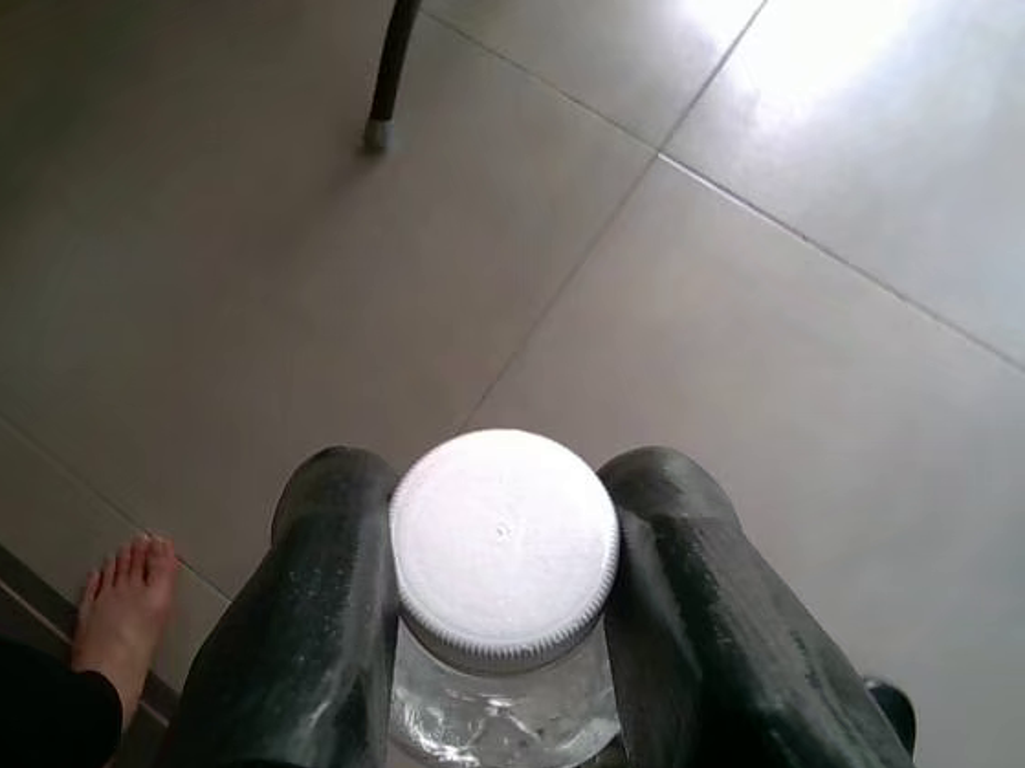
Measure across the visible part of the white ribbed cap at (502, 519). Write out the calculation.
Physical size ≈ 2.8 cm
Edges: (492, 432), (522, 670)
Size in the image = √((522 − 492)² + (670 − 432)²) = 240 px
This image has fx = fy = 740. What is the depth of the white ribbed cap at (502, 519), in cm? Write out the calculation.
Distance = focal length × physical size ÷ size in the image = 740 × 2.8 ÷ 240 = 8.6 cm
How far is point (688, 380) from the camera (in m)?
0.673
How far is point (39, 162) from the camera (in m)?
0.867
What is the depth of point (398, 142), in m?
0.739
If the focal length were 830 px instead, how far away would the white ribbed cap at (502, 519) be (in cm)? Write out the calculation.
Distance = focal length × physical size ÷ size in the image = 830 × 2.8 ÷ 240 = 9.7 cm
